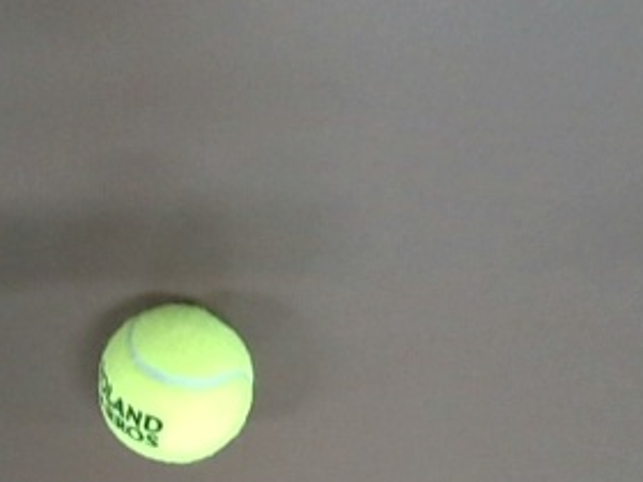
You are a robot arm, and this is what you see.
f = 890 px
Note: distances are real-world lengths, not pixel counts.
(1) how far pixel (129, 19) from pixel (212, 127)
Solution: Approx. 55mm
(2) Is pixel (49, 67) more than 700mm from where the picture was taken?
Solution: No
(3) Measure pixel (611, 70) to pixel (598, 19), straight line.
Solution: Approx. 22mm
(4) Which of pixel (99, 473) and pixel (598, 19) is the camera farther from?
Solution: Pixel (99, 473)
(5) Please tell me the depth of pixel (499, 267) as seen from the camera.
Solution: Approx. 411mm
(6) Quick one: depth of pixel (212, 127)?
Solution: Approx. 373mm
